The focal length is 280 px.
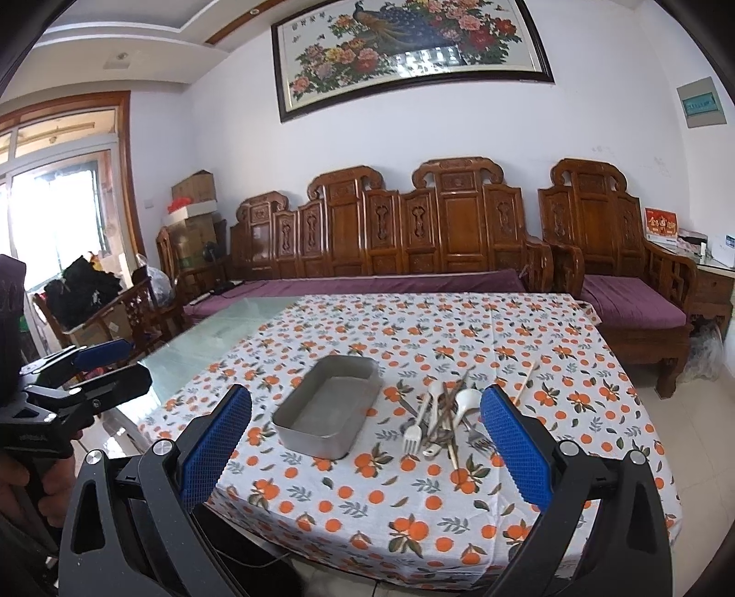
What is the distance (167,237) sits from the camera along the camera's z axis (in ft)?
5.716

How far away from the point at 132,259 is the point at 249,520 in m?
2.427

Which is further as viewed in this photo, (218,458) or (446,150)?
(446,150)

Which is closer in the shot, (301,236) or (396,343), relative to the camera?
(396,343)

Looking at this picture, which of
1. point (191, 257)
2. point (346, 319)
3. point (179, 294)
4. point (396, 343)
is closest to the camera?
point (396, 343)

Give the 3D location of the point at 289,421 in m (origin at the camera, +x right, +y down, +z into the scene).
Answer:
(-0.131, 0.190, 0.444)

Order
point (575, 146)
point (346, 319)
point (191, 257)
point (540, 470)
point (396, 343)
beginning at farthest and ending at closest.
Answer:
point (191, 257) > point (575, 146) > point (346, 319) > point (396, 343) > point (540, 470)

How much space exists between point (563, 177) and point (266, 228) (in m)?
2.017

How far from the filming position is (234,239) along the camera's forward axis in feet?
6.893

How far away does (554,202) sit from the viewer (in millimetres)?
1223

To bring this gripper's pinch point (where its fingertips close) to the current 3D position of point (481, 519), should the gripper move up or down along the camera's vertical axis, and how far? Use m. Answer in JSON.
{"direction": "down", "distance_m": 0.213}

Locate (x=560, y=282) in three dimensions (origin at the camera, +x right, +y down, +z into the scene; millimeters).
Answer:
(826, -116, 996)

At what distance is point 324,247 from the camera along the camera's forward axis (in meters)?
1.803

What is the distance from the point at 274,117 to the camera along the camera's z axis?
1665mm

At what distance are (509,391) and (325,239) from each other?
1558mm

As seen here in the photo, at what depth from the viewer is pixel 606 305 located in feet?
2.631

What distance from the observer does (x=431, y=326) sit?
0.731 m

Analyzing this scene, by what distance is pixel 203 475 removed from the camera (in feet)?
0.224

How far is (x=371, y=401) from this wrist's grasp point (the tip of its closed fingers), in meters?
0.379

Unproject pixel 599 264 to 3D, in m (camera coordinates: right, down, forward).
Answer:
(1.294, -0.253, 1.155)

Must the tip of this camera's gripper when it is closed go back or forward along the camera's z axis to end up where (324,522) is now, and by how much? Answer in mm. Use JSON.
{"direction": "forward", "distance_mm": 149}

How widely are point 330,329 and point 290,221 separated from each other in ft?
4.366

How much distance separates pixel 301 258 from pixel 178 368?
130.3 cm

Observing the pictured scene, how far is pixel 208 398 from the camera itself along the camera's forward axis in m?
0.549

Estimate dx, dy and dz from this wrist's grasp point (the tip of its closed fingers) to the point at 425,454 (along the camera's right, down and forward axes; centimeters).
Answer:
(8.4, 16.9, 23.0)

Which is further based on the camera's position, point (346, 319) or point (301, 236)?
point (301, 236)

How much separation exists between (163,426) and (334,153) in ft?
5.767
